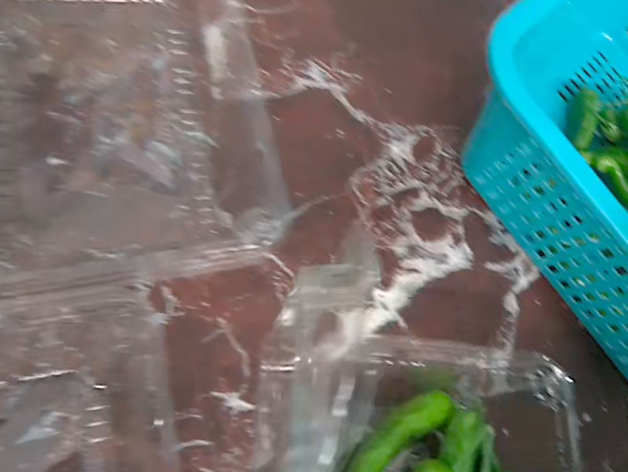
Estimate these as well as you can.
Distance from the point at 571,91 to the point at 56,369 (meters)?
Somewhere around 0.362 meters.

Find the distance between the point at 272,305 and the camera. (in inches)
Estimated at 12.8 inches.

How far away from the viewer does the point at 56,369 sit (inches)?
Roughly 11.3 inches from the viewpoint.

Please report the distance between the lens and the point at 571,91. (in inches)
Estimated at 17.1 inches.

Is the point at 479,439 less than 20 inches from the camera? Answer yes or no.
yes

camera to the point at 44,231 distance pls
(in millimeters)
Approximately 303 millimeters.

